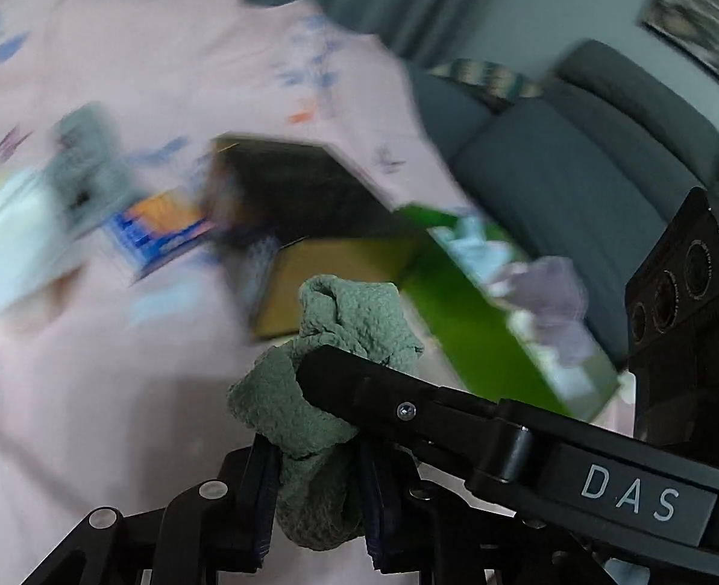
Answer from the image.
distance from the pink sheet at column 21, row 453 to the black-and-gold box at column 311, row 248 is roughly 0.206 m
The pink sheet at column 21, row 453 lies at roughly 0.119 m from the camera.
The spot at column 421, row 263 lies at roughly 0.350 m from the camera.
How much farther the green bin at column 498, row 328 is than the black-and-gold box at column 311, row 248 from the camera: 0.071 m.
